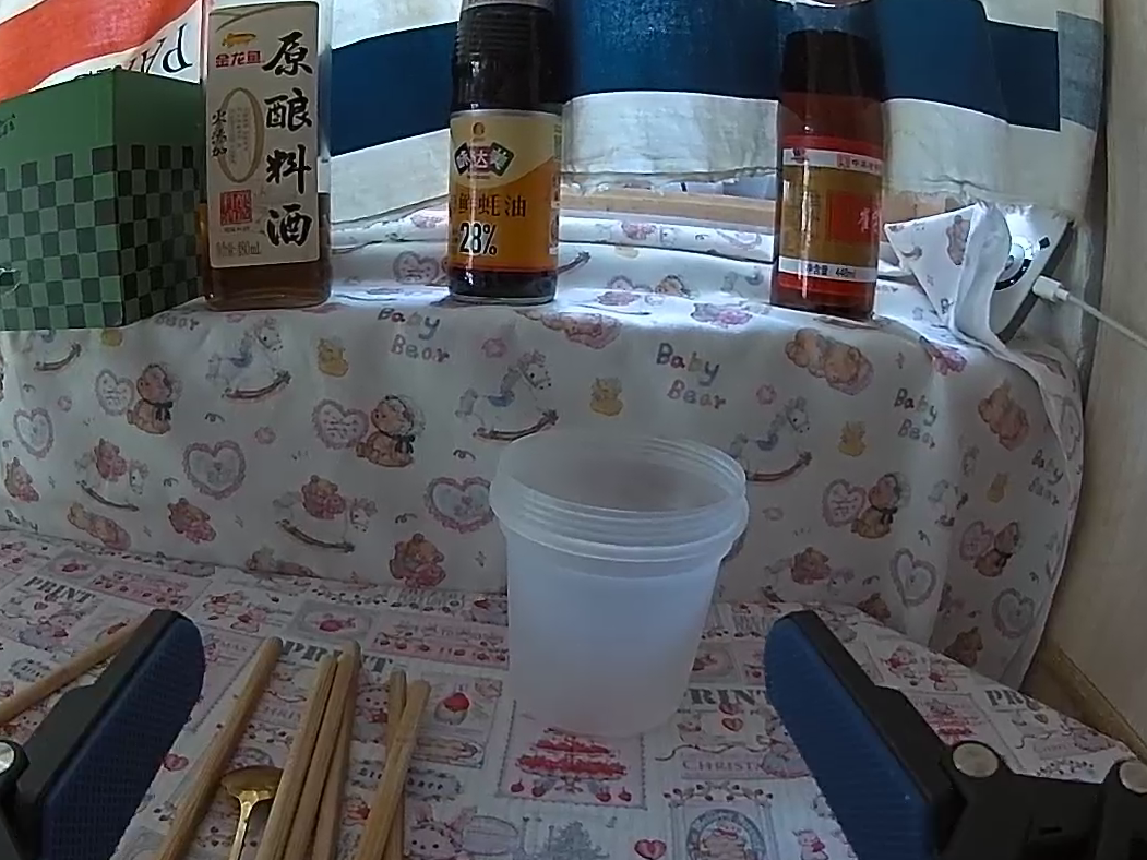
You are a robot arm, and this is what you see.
**Question:** What would you say the width of the translucent plastic cup is?
1: 4.5 centimetres
2: 7.8 centimetres
**Answer:** 2

**Question:** What depth does the camera see the translucent plastic cup at?
1: 21.6 centimetres
2: 14.6 centimetres
3: 32.2 centimetres
**Answer:** 1

**Question:** Tell me the distance between the small gold spoon at pixel (236, 844) and the translucent plastic cup at pixel (612, 582).
1: 15.8 centimetres
2: 9.2 centimetres
**Answer:** 1

**Question:** Compute the depth of the small gold spoon in camera coordinates.
1: 8.6 centimetres
2: 26.4 centimetres
3: 18.2 centimetres
4: 12.5 centimetres
**Answer:** 3

